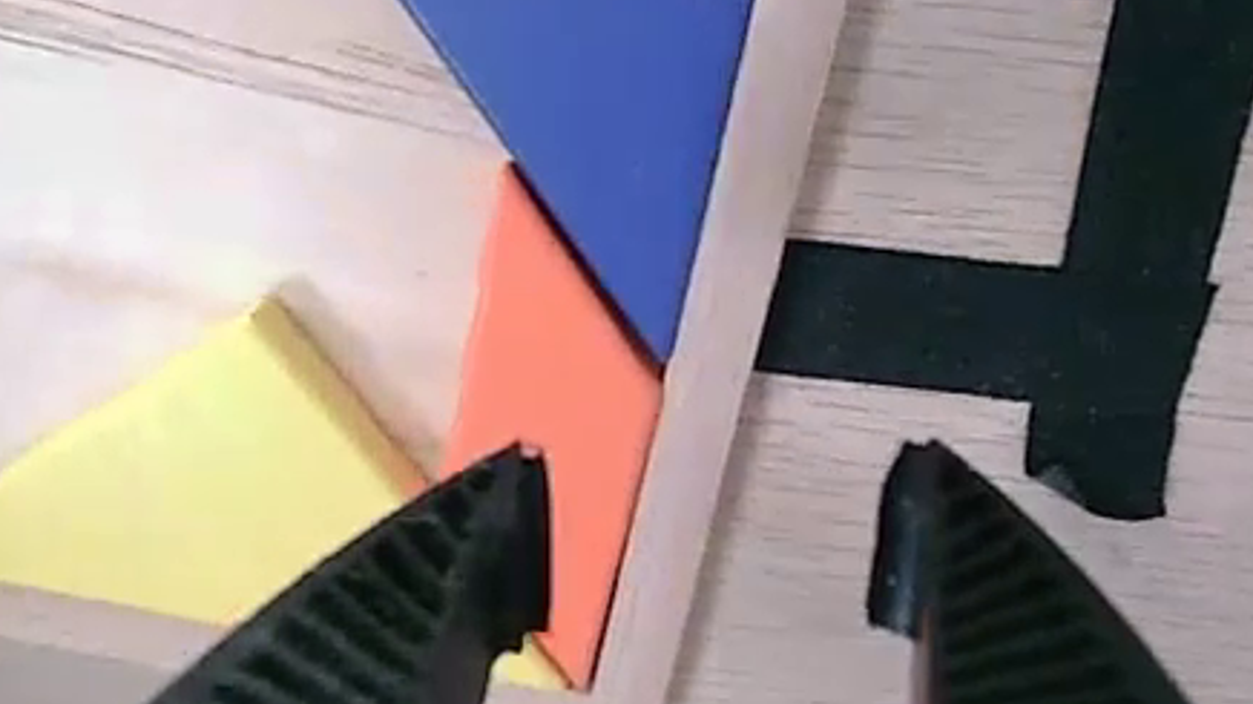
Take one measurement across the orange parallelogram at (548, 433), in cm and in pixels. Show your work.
Real size ≈ 2.6 cm
Edges: (456, 415), (647, 453)
Apparent size = √((647 − 456)² + (453 − 415)²) = 195 px
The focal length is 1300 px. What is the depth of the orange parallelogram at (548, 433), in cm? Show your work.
Depth = focal length × real size / apparent size = 1300 × 2.6 / 195 = 17.3 cm
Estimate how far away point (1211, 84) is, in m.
0.154
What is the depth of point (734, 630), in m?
0.189
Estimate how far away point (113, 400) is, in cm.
17.7
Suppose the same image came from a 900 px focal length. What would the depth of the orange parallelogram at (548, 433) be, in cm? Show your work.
Depth = focal length × real size / apparent size = 900 × 2.6 / 195 = 12.0 cm
